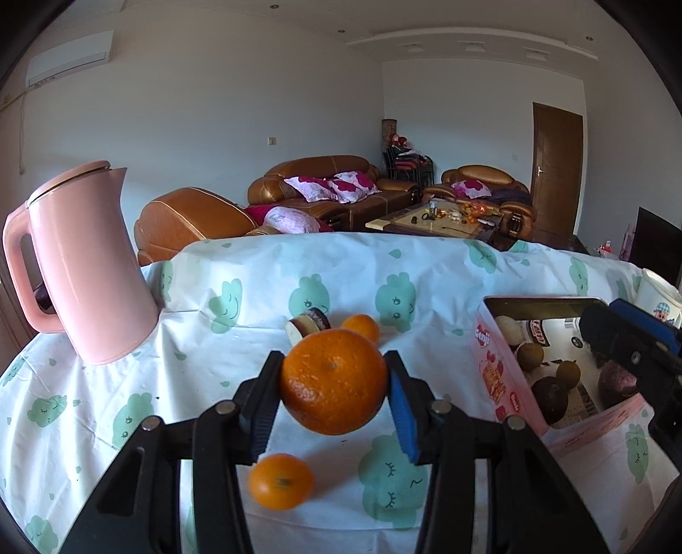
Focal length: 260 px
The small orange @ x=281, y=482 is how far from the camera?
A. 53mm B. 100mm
B. 100mm
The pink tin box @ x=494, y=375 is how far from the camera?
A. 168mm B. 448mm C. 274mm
A. 168mm
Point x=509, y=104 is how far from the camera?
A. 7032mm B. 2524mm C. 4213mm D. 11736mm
B. 2524mm
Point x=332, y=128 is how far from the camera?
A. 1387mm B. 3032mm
B. 3032mm
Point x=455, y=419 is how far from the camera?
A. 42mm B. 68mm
B. 68mm
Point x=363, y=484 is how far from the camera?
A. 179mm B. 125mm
B. 125mm
